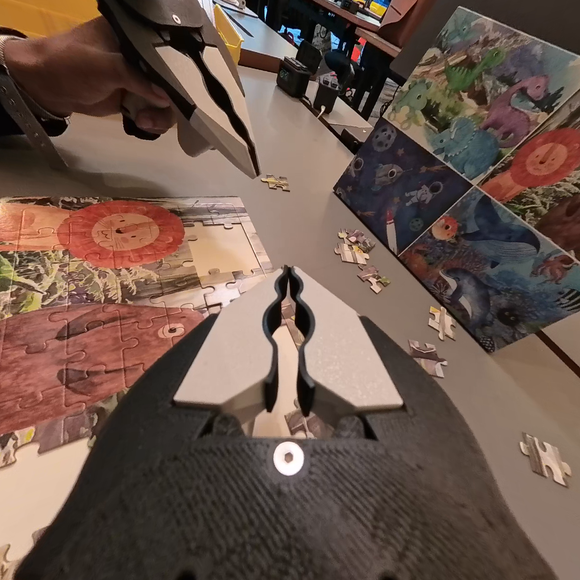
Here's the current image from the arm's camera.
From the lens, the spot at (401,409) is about 0.064 m away.
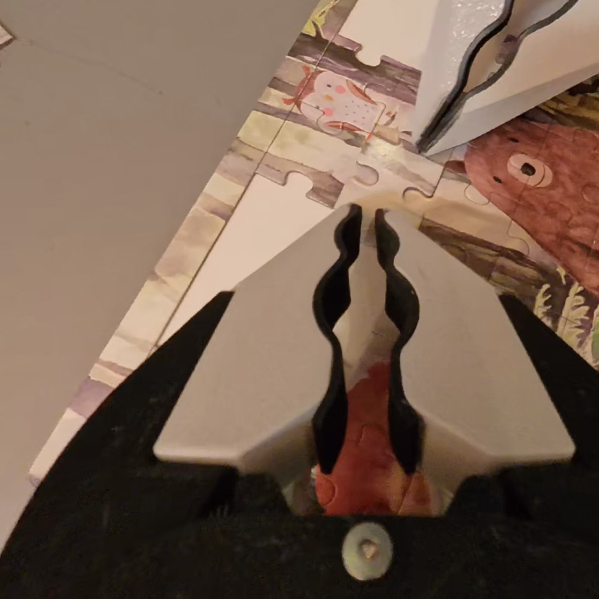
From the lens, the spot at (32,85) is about 0.171 m away.
